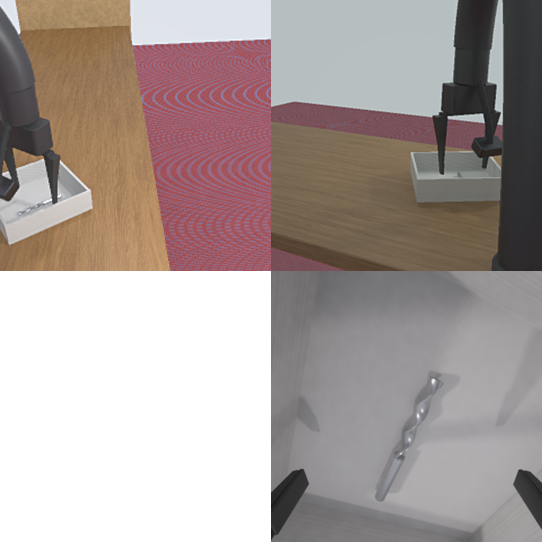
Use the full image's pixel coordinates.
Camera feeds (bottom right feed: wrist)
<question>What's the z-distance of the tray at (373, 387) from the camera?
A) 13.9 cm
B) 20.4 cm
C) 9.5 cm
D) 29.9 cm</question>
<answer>C</answer>
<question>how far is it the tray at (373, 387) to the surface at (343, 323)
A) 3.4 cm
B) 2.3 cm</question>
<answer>A</answer>
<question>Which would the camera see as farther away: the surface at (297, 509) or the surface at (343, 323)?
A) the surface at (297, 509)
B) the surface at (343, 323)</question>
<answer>A</answer>
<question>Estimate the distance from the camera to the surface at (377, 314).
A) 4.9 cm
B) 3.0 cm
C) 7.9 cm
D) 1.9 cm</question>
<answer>C</answer>
